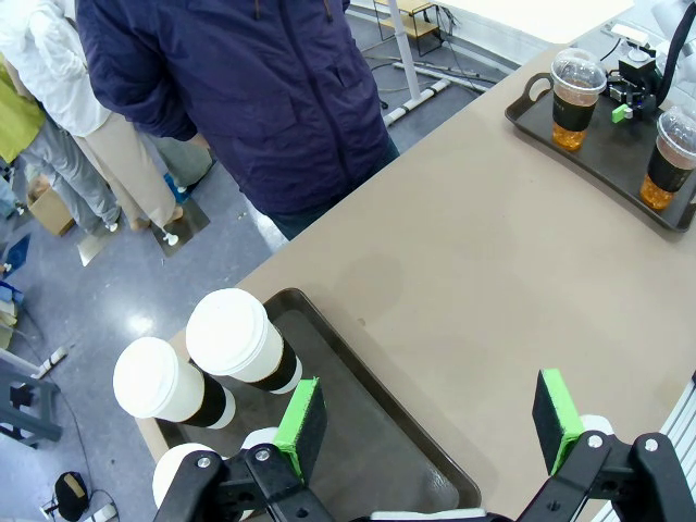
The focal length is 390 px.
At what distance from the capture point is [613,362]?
16.53 inches

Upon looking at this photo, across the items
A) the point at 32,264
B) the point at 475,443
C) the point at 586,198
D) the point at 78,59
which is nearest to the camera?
the point at 475,443

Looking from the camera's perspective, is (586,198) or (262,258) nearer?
(586,198)

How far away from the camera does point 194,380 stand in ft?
1.316

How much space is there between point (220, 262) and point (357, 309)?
1.407 meters

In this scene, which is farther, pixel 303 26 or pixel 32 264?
pixel 32 264

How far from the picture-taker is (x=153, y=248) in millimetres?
1970

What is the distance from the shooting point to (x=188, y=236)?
1.944 m

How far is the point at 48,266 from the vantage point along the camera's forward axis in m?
2.177

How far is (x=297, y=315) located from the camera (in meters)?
0.559

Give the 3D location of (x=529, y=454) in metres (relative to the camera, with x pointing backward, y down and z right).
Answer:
(-0.398, 0.223, 0.216)

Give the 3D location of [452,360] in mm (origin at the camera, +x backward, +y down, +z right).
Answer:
(-479, 119, 134)

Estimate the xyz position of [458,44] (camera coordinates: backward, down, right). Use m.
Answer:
(-2.269, -1.480, 0.739)

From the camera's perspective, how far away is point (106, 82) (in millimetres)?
464

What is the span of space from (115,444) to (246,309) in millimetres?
1603

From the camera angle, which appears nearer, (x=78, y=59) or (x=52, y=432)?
(x=78, y=59)

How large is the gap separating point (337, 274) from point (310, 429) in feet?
1.531

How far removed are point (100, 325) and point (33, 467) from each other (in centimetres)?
94.8

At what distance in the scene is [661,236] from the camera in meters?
0.479

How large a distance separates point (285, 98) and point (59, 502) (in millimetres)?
1952

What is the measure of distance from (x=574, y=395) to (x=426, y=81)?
7.350 ft

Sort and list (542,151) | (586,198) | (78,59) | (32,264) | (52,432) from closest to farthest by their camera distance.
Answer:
(586,198)
(542,151)
(78,59)
(52,432)
(32,264)

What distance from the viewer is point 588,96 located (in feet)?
1.584
